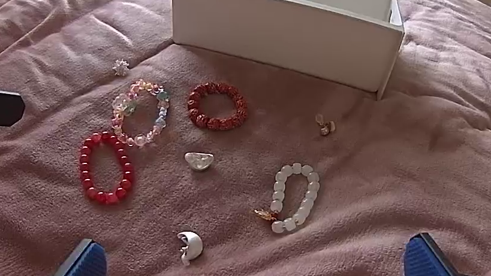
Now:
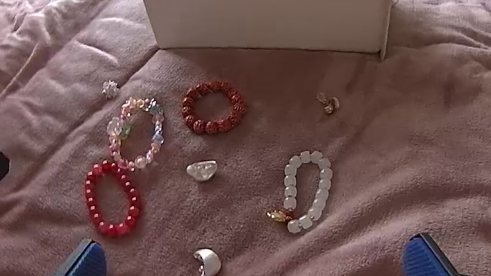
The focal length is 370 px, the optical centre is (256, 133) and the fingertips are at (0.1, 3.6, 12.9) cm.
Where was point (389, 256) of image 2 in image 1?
[365, 266]
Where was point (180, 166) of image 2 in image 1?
[177, 152]
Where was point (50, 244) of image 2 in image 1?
[35, 197]
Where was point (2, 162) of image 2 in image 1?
[18, 107]
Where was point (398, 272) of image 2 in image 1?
out of view
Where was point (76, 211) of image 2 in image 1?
[67, 171]
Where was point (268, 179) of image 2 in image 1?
[259, 181]
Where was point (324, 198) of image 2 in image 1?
[309, 207]
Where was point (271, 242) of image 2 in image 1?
[254, 237]
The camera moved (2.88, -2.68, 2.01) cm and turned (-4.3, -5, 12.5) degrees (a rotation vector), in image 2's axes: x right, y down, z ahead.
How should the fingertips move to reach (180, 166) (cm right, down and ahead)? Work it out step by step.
Same point in image 1: (177, 152)
Lens distortion: small
Corrected for the turn = (177, 152) rotated by (4.3, 5, -12.5) degrees = (213, 137)
Disparity in x = 213 - 180 = 33 px
Pixels from centre = 213 - 256 = -43 px
Depth = (focal length · move right - pixels from centre · move ahead) / disparity = (370 · 2.88 - (-43) · 2.01) / 33 = (1065.6 - (-86.43)) / 33 = 1152.03 / 33 = 34.9 cm
Right of the camera ≈ -7.3 cm
Down from the camera ≈ 3.2 cm
From the fingertips = (right, down, depth) - fingertips = (-7.3, 3.2, 34.9) - (0.1, 3.6, 12.9) = (-7.4, -0.4, 22.0) cm
If I closed now, would that point be between the fingertips? no
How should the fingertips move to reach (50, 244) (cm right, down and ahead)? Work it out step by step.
Same point in image 1: (35, 197)
Lens distortion: too large to triangulate
Estimated depth ≈ 29.0 cm
Right of the camera ≈ -18.9 cm
Down from the camera ≈ 10.2 cm
From the fingertips = (right, down, depth) - fingertips = (-18.9, 10.2, 29.0) - (0.1, 3.6, 12.9) = (-19.0, 6.6, 16.1) cm
If I closed now, would that point be between the fingertips? no
